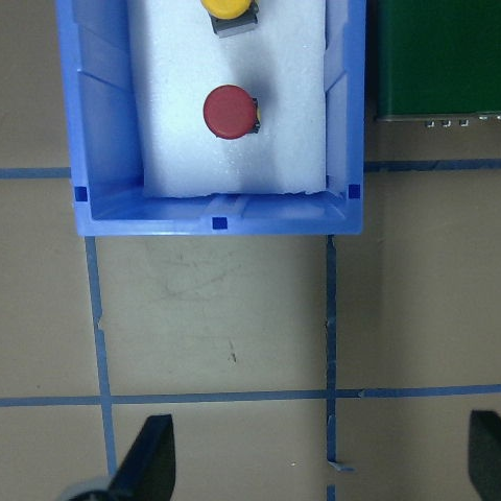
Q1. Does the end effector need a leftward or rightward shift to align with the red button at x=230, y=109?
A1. left

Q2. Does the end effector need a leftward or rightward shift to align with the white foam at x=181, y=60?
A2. left

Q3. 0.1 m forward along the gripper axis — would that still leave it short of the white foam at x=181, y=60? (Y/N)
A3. Y

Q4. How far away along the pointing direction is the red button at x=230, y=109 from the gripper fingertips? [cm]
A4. roughly 20.8 cm

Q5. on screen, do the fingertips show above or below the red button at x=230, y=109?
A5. below

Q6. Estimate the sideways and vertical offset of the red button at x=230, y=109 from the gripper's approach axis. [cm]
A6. 5.1 cm left, then 13.9 cm up

